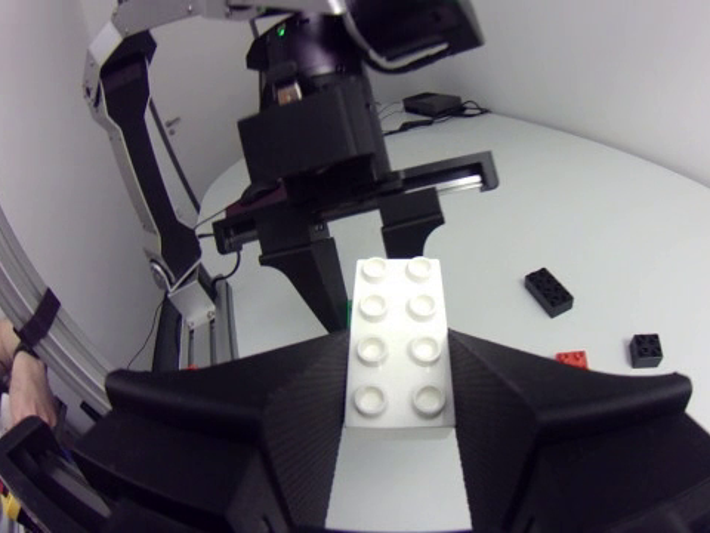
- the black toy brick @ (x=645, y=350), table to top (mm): 22
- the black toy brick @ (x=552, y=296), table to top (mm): 22
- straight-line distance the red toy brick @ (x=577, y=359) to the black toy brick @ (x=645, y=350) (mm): 78
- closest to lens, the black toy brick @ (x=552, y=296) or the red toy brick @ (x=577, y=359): red toy brick
